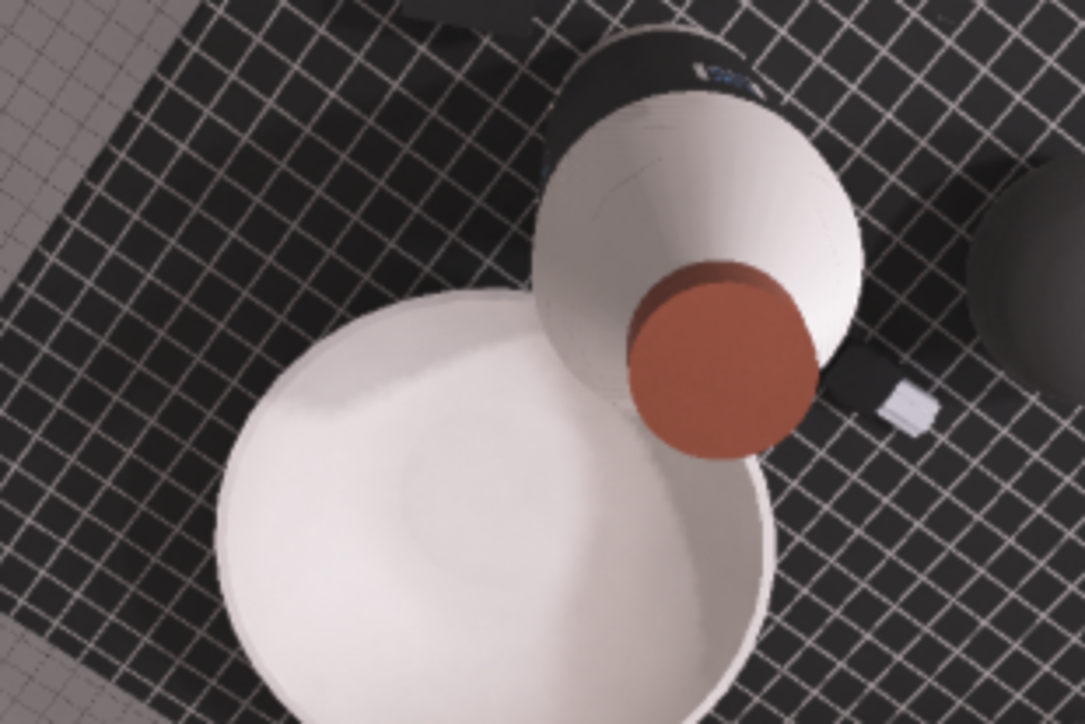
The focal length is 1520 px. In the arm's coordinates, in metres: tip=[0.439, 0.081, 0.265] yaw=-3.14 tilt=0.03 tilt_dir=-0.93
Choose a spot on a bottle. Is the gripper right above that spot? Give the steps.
Bottle: at (691, 215)
Going straight down, the gripper lands at: (568, 181)
Offset right in the picture: about 0.021 m
Offset up in the picture: about 0.000 m
Picture right, in the arm's axes = (cos(yaw), sin(yaw)) = (cos(-3.14), sin(-3.14)) = (-1.000, -0.002)
Picture up, in the arm's axes = (-sin(yaw), cos(yaw)) = (0.002, -1.000)
Move = offset right * picture right + offset up * picture up = 0.021 * (-1.000, -0.002) + 0.000 * (0.002, -1.000) = (-0.021, 0.000) m
Target = tip + move = (0.439, 0.081) + (-0.021, 0.000) = (0.418, 0.081) m
Length of the move = sqrt((-0.021)^2 + 0.000^2) = 0.021 m
Lined up (within 0.02 m)? 0.021 >= 0.02, so no
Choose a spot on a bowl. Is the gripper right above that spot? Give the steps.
Bowl: at (484, 554)
Going straight down, the gripper lands at: (568, 181)
Offset right in the picture: about -0.025 m
Offset up in the picture: about -0.145 m
Picture right, in the arm's axes = (cos(yaw), sin(yaw)) = (cos(-3.14), sin(-3.14)) = (-1.000, -0.002)
Picture up, in the arm's axes = (-sin(yaw), cos(yaw)) = (0.002, -1.000)
Move = offset right * picture right + offset up * picture up = -0.025 * (-1.000, -0.002) + (-0.145) * (0.002, -1.000) = (0.025, 0.145) m
Target = tip + move = (0.439, 0.081) + (0.025, 0.145) = (0.464, 0.226) m
Length of the move = sqrt(0.025^2 + 0.145^2) = 0.147 m
Lined up (within 0.02 m)? 0.147 >= 0.02, so no
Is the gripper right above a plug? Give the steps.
Plug: at (876, 386)
Going straight down, the gripper lands at: (568, 181)
Offset right in the picture: about 0.087 m
Offset up in the picture: about -0.086 m
Picture right, in the arm's axes = (cos(yaw), sin(yaw)) = (cos(-3.14), sin(-3.14)) = (-1.000, -0.002)
Picture up, in the arm's axes = (-sin(yaw), cos(yaw)) = (0.002, -1.000)
Move = offset right * picture right + offset up * picture up = 0.087 * (-1.000, -0.002) + (-0.086) * (0.002, -1.000) = (-0.087, 0.086) m
Target = tip + move = (0.439, 0.081) + (-0.087, 0.086) = (0.352, 0.167) m
Length of the move = sqrt((-0.087)^2 + 0.086^2) = 0.122 m
Lined up (within 0.02 m)? 0.122 >= 0.02, so no
